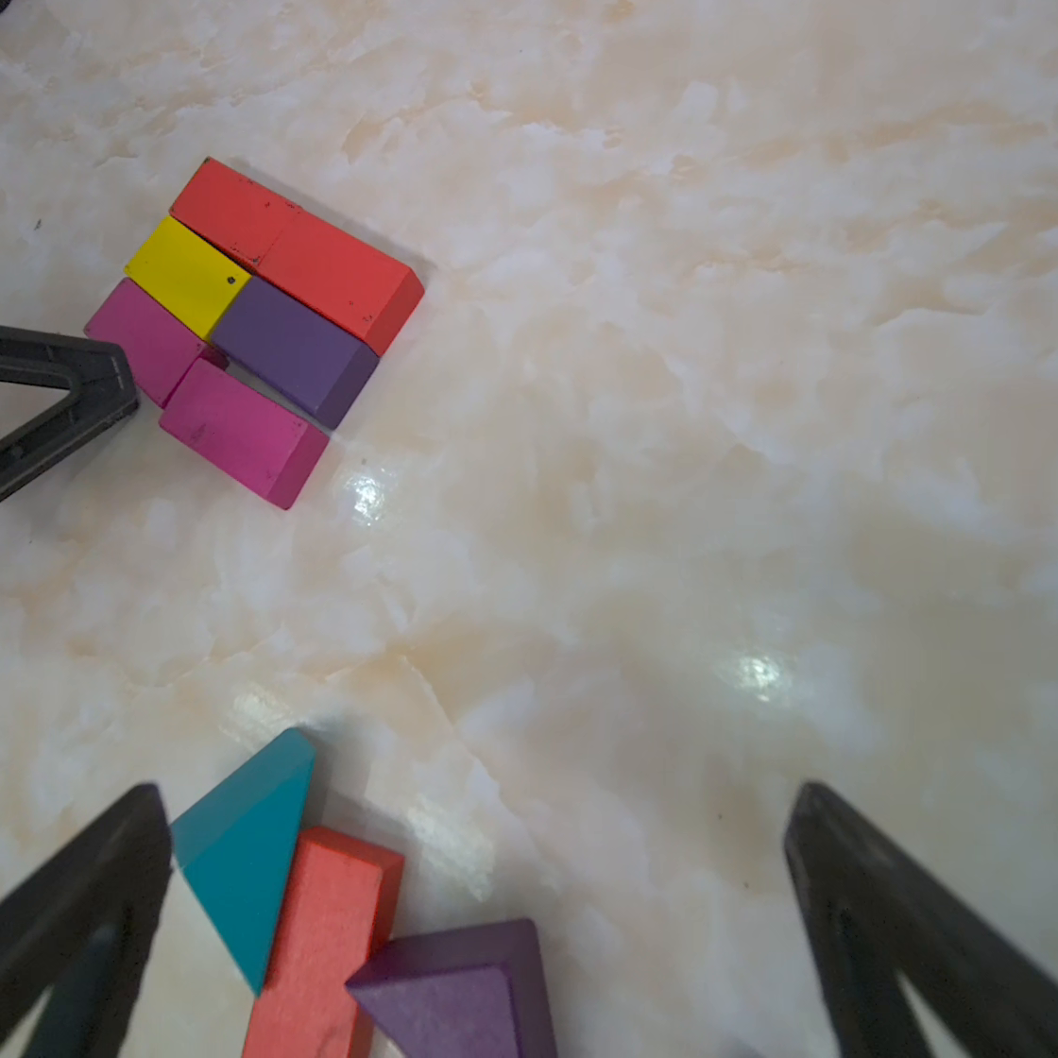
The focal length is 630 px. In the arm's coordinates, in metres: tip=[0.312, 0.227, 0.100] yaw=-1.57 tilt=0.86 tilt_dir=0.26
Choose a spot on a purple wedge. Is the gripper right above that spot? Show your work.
Purple wedge: pixel (452, 995)
Where the gripper would land: (571, 783)
Error right in the image: about -0.024 m
Error up in the image: about -0.039 m
Image right, in the arm's axes = (cos(yaw), sin(yaw)) = (cos(-1.57), sin(-1.57)) = (0.001, -1.000)
Image up, in the arm's axes = (-sin(yaw), cos(yaw)) = (1.000, 0.001)
Move = error right * image right + error up * image up = -0.024 * (0.001, -1.000) + (-0.039) * (1.000, 0.001) = (-0.039, 0.024) m
Target = tip + move = (0.312, 0.227) + (-0.039, 0.024) = (0.273, 0.251) m
Distance to move = sqrt((-0.039)^2 + 0.024^2) = 0.046 m
Lined up (within 0.02 m)? 0.046 >= 0.02, so no
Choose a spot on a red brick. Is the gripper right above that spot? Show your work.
Red brick: pixel (320, 936)
Where the gripper would land: (571, 783)
Error right in the image: about -0.066 m
Error up in the image: about -0.036 m
Image right, in the arm's axes = (cos(yaw), sin(yaw)) = (cos(-1.57), sin(-1.57)) = (0.001, -1.000)
Image up, in the arm's axes = (-sin(yaw), cos(yaw)) = (1.000, 0.001)
Move = error right * image right + error up * image up = -0.066 * (0.001, -1.000) + (-0.036) * (1.000, 0.001) = (-0.036, 0.066) m
Target = tip + move = (0.312, 0.227) + (-0.036, 0.066) = (0.276, 0.293) m
Distance to move = sqrt((-0.036)^2 + 0.066^2) = 0.075 m
Lined up (within 0.02 m)? 0.075 >= 0.02, so no
